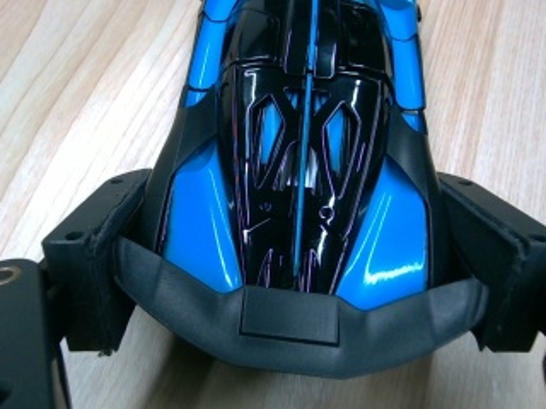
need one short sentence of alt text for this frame A shiny blue and black toy car sits between the black jaws of a gripper.
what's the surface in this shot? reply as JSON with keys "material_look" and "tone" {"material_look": "wood grain", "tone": "light"}
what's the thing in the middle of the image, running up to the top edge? a toy car
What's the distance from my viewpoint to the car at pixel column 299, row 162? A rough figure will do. Roughly 8 centimeters.
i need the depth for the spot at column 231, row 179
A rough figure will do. That's 8 centimeters.
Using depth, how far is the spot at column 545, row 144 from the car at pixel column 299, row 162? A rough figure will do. Looks like 9 centimeters.
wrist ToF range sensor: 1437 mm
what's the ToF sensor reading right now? 1437 mm
